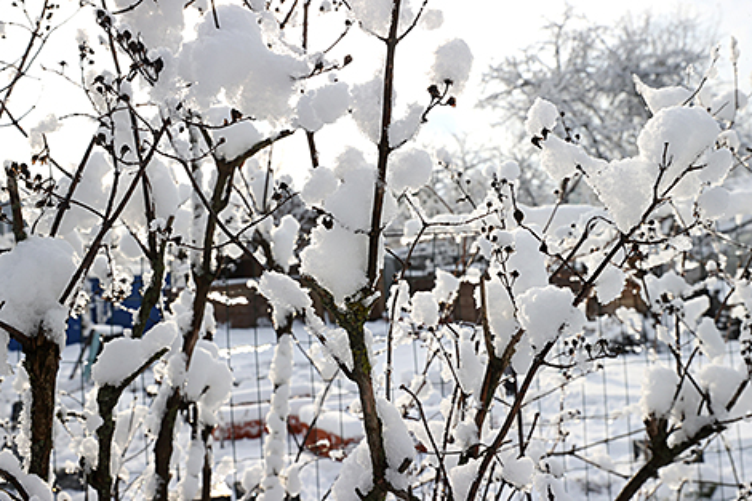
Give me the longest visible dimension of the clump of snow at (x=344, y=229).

6.8 inches.

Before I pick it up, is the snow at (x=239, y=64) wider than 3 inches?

Yes.

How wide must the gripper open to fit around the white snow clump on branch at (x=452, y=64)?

1.7 inches.

